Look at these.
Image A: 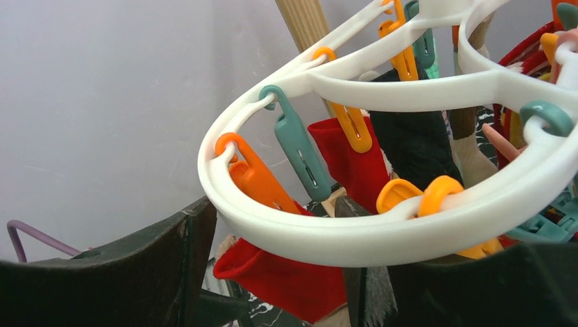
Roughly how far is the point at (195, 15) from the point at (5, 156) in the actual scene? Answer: 34.7 cm
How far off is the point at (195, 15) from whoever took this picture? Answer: 42.5 cm
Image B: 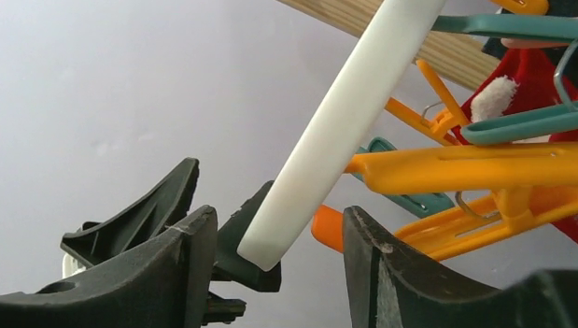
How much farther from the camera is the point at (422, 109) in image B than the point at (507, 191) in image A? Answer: 47.6 cm
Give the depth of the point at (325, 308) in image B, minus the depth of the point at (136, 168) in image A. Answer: 9.5 cm
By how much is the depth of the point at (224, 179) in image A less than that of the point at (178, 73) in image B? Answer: 44.5 cm
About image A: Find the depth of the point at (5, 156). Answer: 42.8 cm
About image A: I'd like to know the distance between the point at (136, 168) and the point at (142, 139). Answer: 5.9 cm
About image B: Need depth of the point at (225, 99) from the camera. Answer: 55.6 cm
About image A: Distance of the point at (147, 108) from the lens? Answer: 46.9 cm
